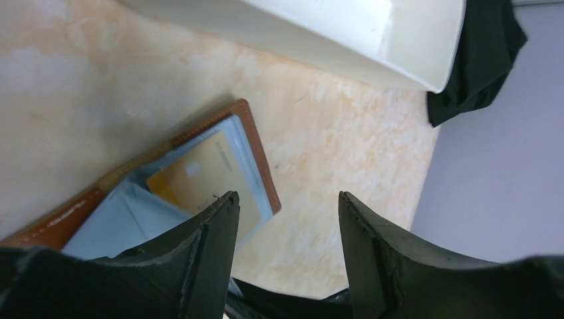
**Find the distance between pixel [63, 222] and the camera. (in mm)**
134

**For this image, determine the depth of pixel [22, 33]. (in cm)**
11.1

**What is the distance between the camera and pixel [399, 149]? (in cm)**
50.7

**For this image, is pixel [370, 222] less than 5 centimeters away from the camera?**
nope

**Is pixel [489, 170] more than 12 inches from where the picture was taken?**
yep

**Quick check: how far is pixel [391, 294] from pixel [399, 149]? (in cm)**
47.2

